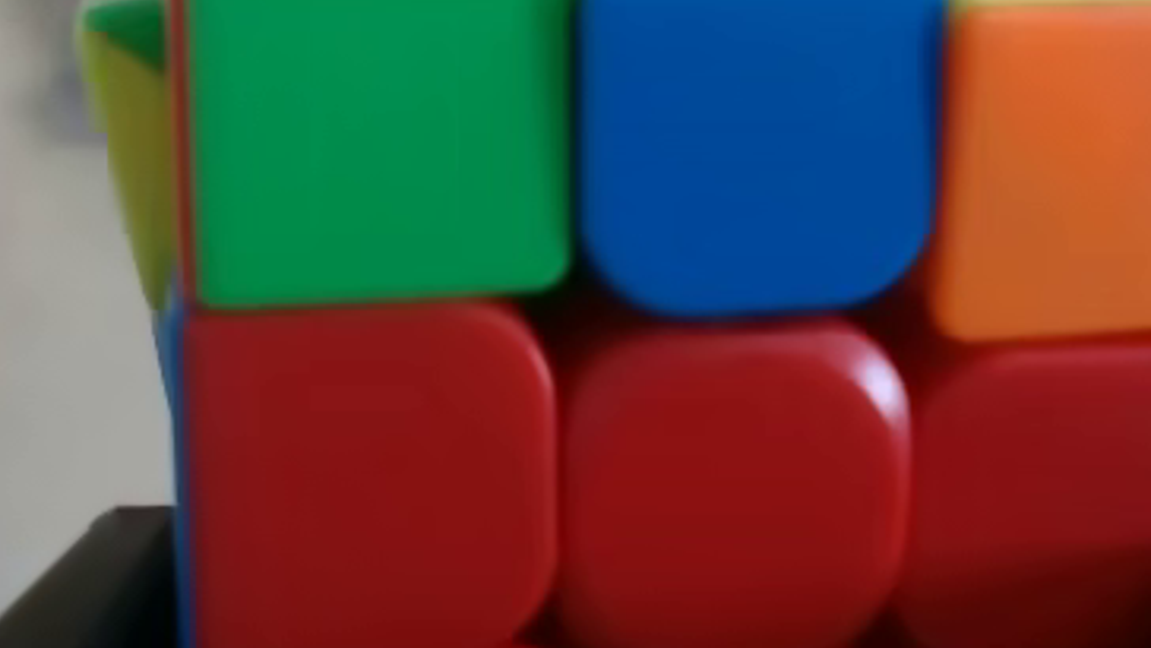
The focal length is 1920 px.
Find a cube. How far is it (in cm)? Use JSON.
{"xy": [371, 58], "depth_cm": 8.0}
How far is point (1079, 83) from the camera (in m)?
0.09
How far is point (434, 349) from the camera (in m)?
0.08
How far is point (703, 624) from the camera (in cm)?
8.9
